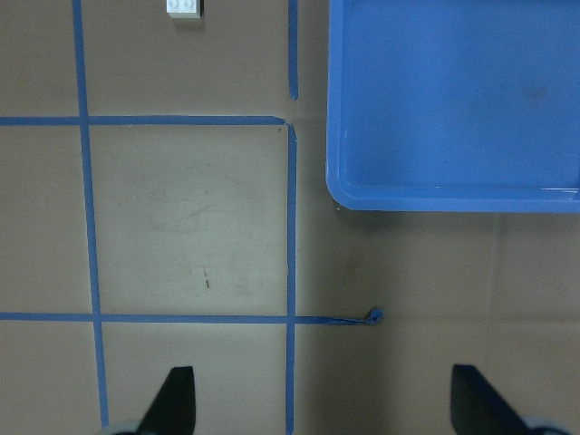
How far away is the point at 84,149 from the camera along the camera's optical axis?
49.4cm

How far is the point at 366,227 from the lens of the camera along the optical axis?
499 millimetres

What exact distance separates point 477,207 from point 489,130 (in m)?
0.09

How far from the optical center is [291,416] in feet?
1.77

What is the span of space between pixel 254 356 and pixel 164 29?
402mm

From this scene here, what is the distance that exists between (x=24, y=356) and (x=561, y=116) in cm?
71.0

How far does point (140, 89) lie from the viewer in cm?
48.3

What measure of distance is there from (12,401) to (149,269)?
0.861 feet

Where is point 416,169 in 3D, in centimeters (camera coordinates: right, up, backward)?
(14.3, 5.7, -48.6)

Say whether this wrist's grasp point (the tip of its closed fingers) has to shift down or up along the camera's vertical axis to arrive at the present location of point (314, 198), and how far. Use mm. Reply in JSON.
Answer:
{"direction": "up", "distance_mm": 82}

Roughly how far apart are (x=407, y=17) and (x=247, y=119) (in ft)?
0.68

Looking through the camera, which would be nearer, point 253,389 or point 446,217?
point 446,217

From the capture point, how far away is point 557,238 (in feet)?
1.62

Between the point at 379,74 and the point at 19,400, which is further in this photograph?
the point at 19,400

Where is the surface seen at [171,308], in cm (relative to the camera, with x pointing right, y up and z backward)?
(-14.9, -11.1, -52.1)

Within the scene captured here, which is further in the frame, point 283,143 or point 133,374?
point 133,374

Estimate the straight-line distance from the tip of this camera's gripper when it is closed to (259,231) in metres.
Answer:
0.35

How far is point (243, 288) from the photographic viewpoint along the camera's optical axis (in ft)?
1.69

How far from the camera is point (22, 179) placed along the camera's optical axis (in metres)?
0.50

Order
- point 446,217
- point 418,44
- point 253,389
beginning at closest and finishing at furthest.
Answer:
point 418,44
point 446,217
point 253,389

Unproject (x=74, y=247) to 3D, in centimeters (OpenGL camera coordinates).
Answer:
(-26.5, -3.5, -51.2)

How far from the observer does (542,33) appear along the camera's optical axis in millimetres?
459

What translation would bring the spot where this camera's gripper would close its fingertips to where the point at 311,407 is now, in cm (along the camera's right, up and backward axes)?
(1.2, -18.3, -37.6)

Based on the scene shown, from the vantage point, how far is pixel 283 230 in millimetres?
502

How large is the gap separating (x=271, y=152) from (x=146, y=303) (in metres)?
0.24

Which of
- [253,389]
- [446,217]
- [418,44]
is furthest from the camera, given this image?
[253,389]

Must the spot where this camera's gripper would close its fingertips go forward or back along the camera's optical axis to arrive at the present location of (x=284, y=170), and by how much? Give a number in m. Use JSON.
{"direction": "forward", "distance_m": 0.332}
